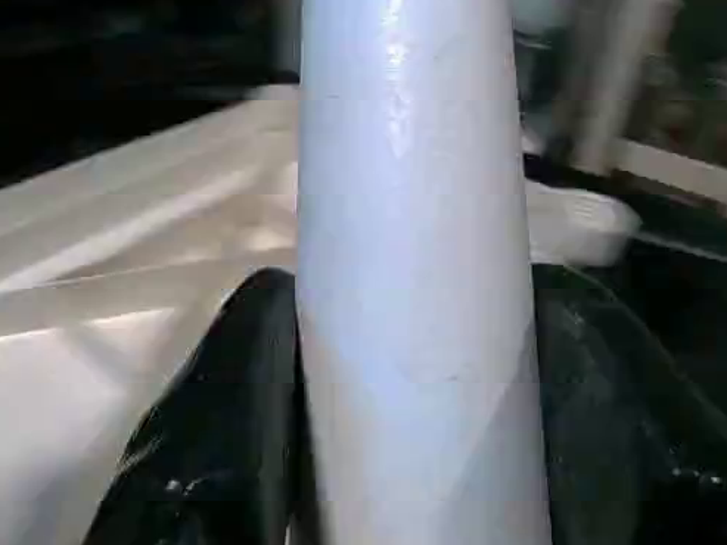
depth from camera for the table leg at (406, 181)
(Unit: centimetres) Round it.
About 9 centimeters
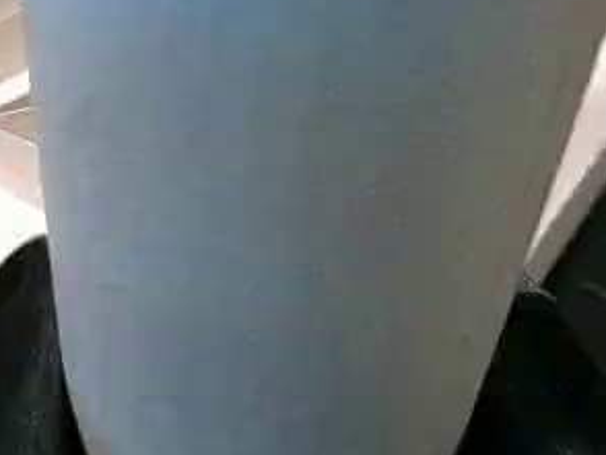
depth from camera for the leg at (320, 118)
(Unit: centimetres) Round it.
About 5 centimeters
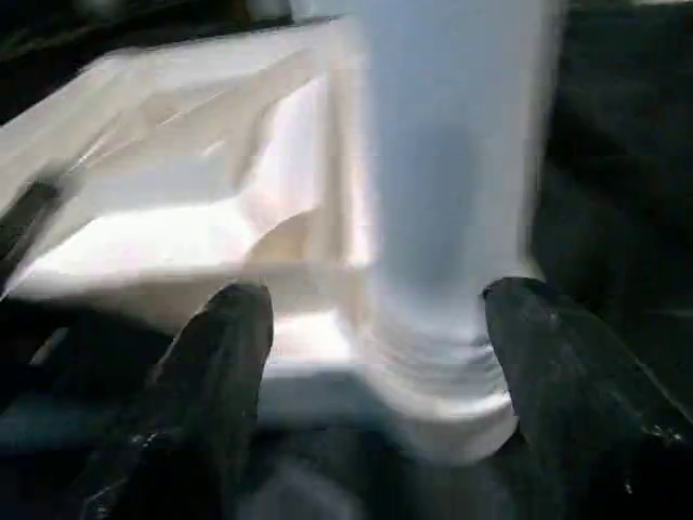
depth from camera for the spot at pixel (184, 449)
(Unit: centimetres) Round it.
About 6 centimeters
